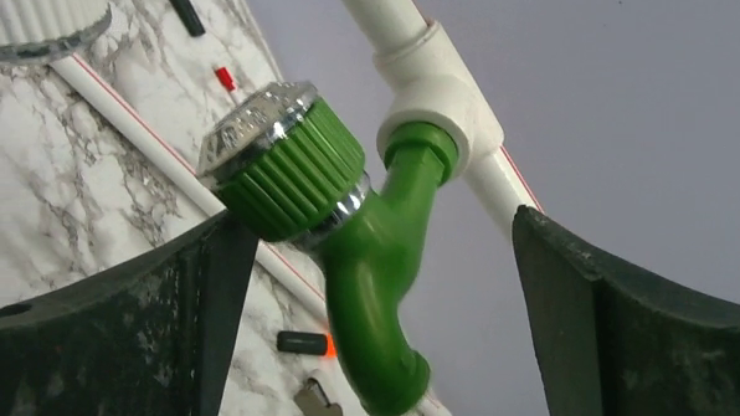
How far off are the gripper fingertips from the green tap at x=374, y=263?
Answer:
0.021 meters.
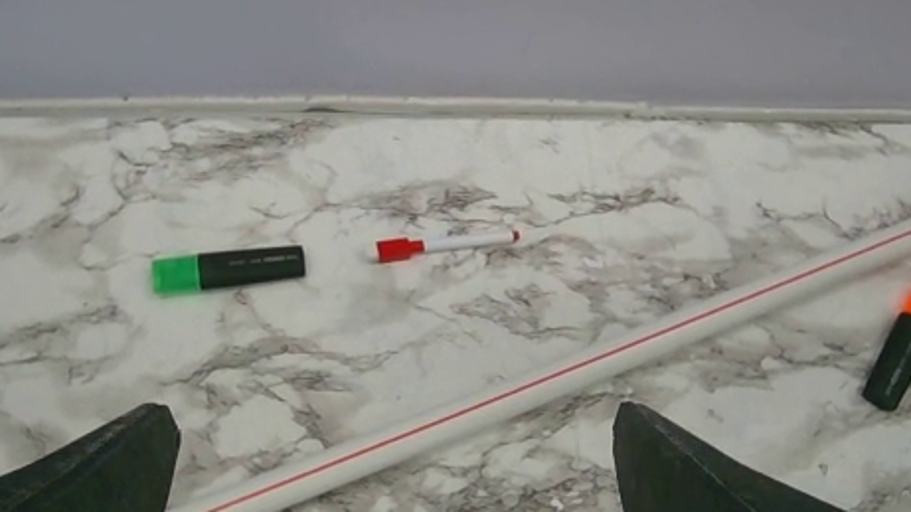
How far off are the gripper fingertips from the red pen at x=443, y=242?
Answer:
0.426 meters.
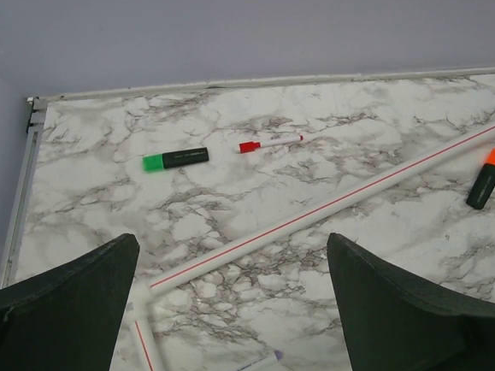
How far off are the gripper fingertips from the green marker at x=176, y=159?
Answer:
0.409 meters.
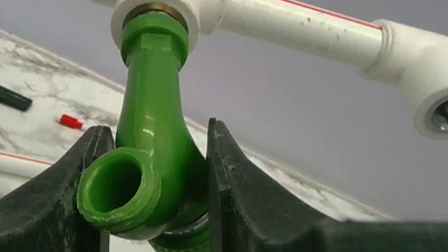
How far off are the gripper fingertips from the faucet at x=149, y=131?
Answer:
0.020 meters.
